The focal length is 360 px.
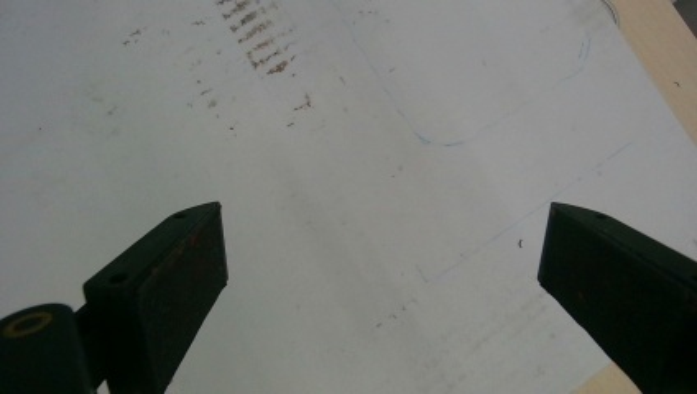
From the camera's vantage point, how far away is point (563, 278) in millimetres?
90

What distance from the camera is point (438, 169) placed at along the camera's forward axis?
265mm

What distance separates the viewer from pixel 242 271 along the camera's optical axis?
242mm

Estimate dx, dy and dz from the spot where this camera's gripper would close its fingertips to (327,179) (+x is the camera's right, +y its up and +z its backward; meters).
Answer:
(-0.023, 0.019, -0.144)

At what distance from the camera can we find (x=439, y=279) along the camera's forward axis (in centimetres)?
25.5

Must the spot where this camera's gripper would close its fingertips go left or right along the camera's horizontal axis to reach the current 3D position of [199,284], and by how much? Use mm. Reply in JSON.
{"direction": "left", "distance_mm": 41}

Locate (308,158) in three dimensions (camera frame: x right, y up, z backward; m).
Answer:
(-0.028, 0.027, -0.257)

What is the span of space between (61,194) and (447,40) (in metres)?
0.299

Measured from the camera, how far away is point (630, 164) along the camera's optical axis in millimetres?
282

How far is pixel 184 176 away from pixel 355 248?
12.9cm

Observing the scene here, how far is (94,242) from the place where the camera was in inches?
9.27

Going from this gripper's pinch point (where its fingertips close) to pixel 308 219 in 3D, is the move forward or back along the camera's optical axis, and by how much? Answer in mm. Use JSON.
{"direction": "forward", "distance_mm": 139}

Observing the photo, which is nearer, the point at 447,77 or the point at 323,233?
the point at 323,233

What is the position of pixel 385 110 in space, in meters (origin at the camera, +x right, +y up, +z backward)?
(0.028, 0.064, -0.267)

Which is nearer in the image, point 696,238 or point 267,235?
point 267,235

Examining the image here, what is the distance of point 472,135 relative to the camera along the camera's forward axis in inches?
10.68

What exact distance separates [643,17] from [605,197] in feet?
0.544

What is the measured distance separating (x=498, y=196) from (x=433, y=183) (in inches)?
2.02

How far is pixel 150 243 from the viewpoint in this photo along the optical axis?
0.070 metres

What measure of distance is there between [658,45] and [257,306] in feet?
1.272

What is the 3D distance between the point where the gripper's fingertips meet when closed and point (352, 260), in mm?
144

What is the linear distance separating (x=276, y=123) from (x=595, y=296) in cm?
22.0

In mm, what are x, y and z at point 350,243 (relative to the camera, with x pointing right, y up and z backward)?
(2, -33, -252)

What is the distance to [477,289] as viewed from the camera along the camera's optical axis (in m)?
0.257
